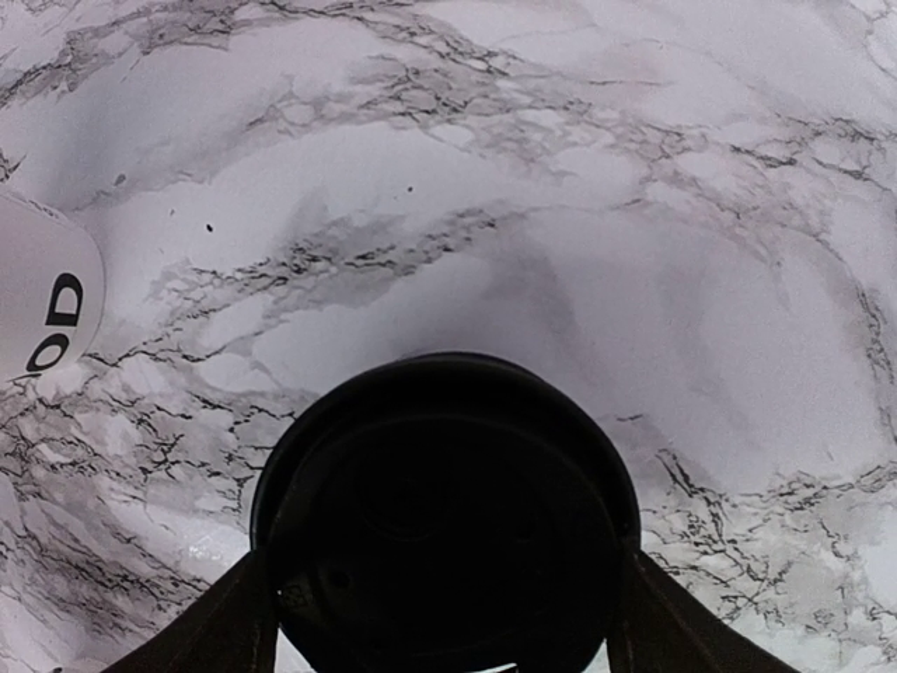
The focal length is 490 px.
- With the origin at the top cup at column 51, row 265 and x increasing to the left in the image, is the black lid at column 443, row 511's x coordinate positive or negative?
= negative
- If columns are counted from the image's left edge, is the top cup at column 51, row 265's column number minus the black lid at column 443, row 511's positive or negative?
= negative
